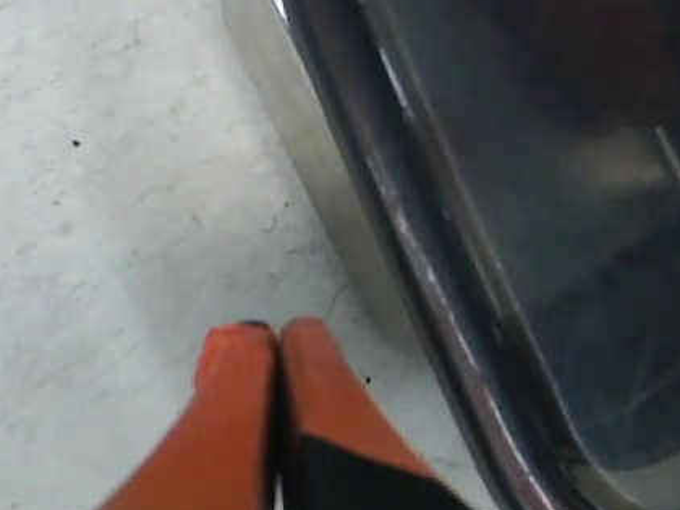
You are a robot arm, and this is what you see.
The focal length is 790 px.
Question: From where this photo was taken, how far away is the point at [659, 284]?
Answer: 22.2 centimetres

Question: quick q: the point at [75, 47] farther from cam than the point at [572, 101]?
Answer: no

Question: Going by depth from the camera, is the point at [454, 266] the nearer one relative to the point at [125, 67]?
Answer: yes

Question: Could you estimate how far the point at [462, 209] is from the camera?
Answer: 20.5 centimetres

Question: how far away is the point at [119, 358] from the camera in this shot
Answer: 17.8 centimetres

